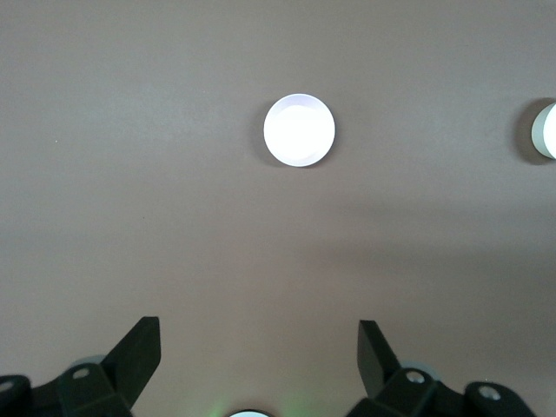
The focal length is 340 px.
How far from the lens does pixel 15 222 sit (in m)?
0.640

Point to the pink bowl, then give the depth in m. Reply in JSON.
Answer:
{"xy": [298, 130], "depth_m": 0.606}

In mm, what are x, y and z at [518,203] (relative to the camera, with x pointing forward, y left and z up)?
(632, -450, 16)

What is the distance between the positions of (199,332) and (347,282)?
0.313 m

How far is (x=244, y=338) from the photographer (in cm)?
67.7

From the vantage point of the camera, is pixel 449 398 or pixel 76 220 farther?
pixel 76 220

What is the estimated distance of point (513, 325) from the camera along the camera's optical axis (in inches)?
26.35

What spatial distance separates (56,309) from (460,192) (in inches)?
32.35

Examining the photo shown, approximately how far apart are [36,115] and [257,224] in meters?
0.451

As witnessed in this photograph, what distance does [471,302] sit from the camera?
0.663 metres

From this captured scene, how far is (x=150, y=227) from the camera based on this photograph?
2.104 feet

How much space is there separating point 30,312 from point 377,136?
0.760 m

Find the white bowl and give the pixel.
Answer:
[547,130]

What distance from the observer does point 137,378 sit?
13.1cm

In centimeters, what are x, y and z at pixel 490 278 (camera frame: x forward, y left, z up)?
(65.5, -41.1, -13.0)

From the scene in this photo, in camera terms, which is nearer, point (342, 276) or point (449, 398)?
point (449, 398)

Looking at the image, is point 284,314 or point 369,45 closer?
point 369,45

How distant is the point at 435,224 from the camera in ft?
2.097

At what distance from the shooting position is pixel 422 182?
0.627 meters
